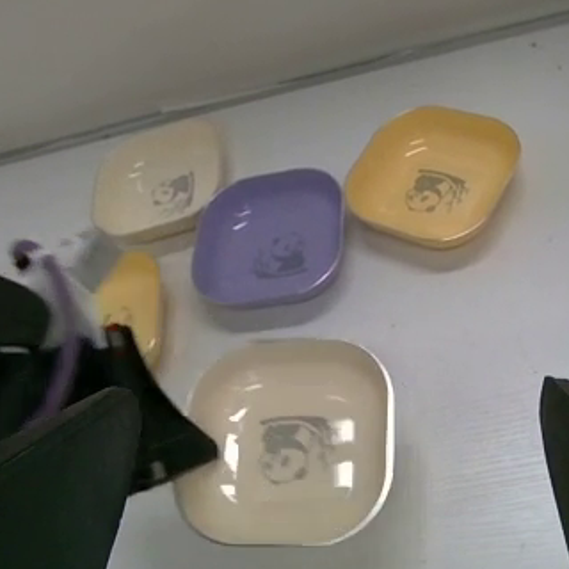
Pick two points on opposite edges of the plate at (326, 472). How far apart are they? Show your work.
True size: about 14.3 cm
Edges: (282, 544), (286, 338)
Size in pixels = sqrt((286 - 282)^2 + (544 - 338)^2) = 206 px
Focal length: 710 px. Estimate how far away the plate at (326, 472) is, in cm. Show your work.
Depth = focal length * true size / size in pixels = 710 * 14.3 / 206 = 49.3 cm
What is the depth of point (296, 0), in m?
0.73
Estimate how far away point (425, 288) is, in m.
0.60
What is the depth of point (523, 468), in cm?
50.1
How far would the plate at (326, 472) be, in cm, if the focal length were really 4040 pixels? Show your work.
Depth = focal length * true size / size in pixels = 4040 * 14.3 / 206 = 280.4 cm
